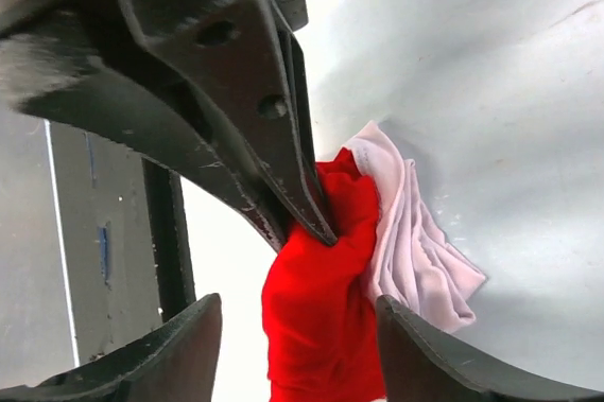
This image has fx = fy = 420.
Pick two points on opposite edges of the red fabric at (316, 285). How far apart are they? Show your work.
Physical span ≈ 4.1 cm
Edges: (264, 288), (362, 284)
Span in the image = sqrt((362 - 264)^2 + (288 - 284)^2) = 98 px
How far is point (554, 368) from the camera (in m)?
0.156
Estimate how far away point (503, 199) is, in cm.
16.2
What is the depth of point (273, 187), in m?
0.134
